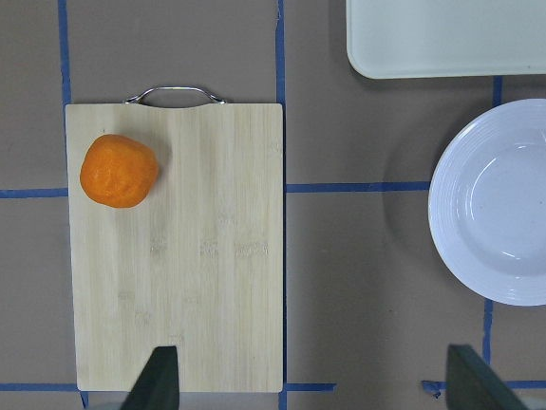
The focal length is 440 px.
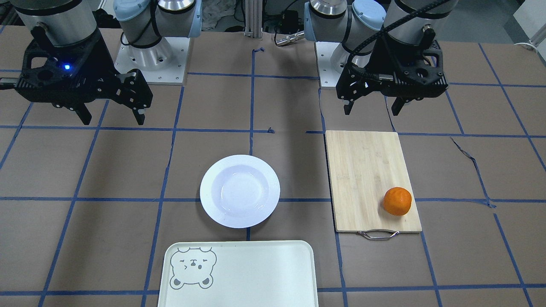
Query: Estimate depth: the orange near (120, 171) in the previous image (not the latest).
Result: 16.7 inches
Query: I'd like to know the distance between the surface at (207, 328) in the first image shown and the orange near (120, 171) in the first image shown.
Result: 8.4 inches
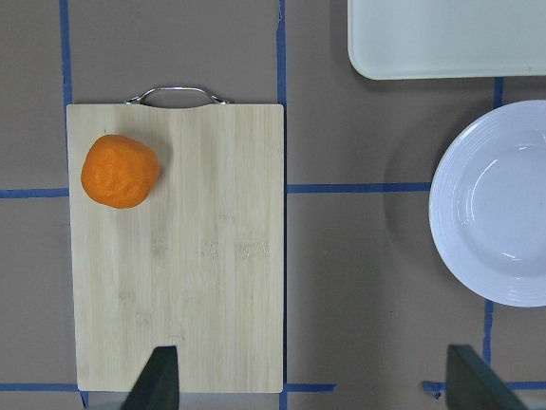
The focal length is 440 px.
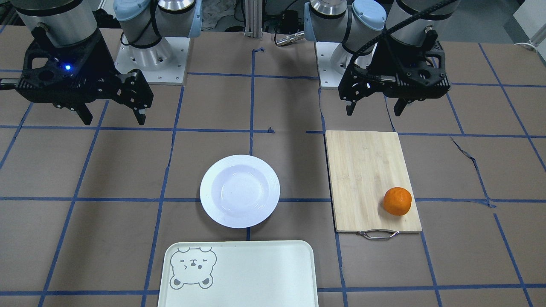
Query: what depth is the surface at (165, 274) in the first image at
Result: 20.1 inches
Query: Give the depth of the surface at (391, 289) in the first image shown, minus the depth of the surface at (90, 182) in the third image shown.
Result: 3.6 inches
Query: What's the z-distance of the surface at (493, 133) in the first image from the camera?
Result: 18.4 inches
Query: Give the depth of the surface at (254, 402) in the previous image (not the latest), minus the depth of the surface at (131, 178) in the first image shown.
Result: 4.1 inches
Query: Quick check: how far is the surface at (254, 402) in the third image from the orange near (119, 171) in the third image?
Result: 12.6 inches
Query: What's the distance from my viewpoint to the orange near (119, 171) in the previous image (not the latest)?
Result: 16.7 inches
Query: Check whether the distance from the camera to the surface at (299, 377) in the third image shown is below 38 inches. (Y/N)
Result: Y
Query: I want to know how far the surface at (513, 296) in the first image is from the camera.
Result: 19.1 inches
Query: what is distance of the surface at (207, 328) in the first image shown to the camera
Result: 20.4 inches
